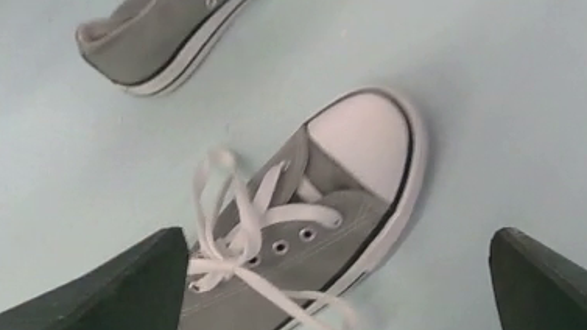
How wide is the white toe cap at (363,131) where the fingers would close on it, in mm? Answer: Roughly 58 mm
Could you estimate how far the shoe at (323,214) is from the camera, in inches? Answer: Roughly 13.1 in
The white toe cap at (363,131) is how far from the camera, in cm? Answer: Roughly 35.5 cm
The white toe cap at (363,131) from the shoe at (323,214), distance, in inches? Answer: Roughly 2.2 in
